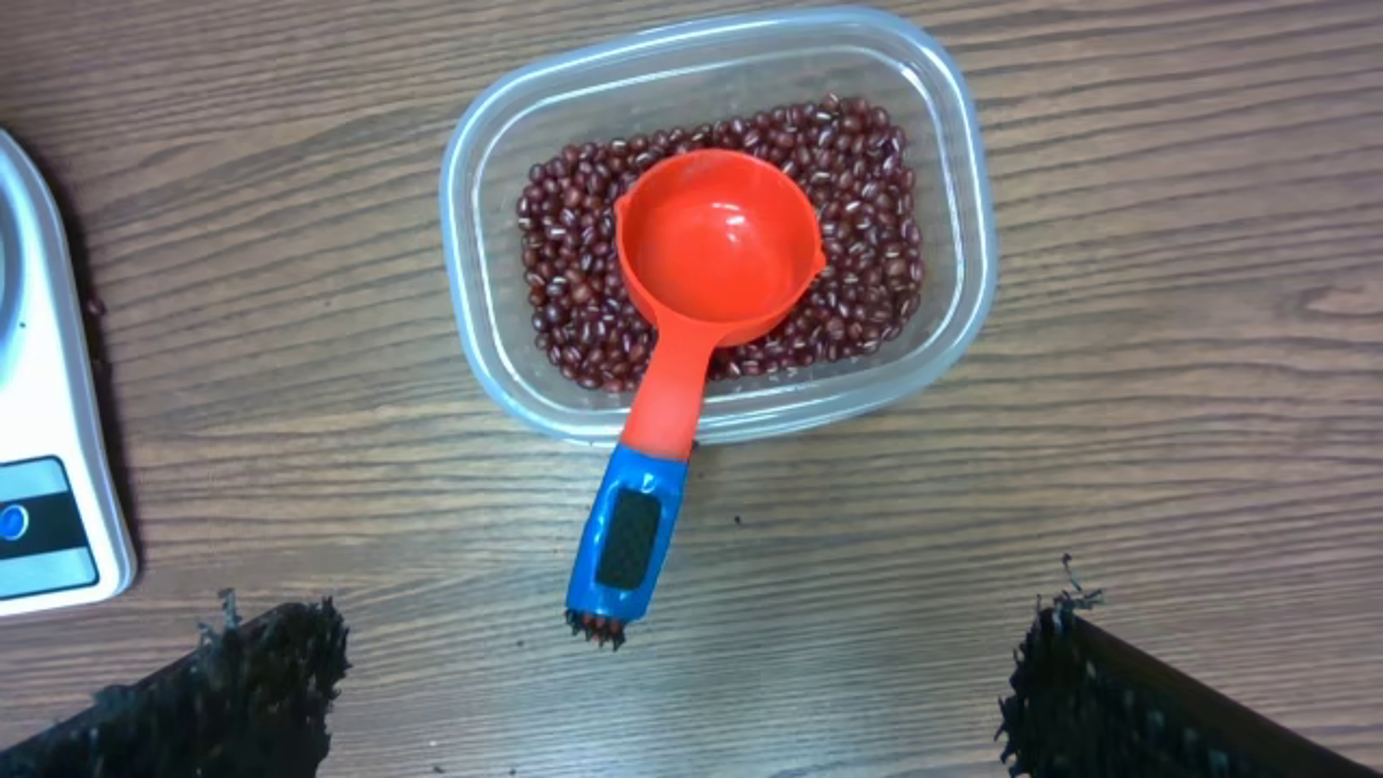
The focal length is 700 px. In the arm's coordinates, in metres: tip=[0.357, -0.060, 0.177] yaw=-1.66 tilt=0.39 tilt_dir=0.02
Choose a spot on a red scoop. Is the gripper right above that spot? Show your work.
Red scoop: pixel (714, 260)
Where the gripper would land: (709, 457)
Offset right in the picture ≈ 0.003 m
Offset up in the picture ≈ 0.073 m
Picture right, in the arm's axes = (cos(yaw), sin(yaw)) = (cos(-1.66), sin(-1.66)) = (-0.089, -0.996)
Picture up, in the arm's axes = (-sin(yaw), cos(yaw)) = (0.996, -0.089)
Move = offset right × picture right + offset up × picture up = 0.003 × (-0.089, -0.996) + 0.073 × (0.996, -0.089) = (0.072, -0.009) m
Target = tip + move = (0.357, -0.060) + (0.072, -0.009) = (0.429, -0.069) m
Distance to move = √(0.072² + (-0.009)²) = 0.073 m
Lined up (within 0.02 m)? 0.073 ≥ 0.02, so no
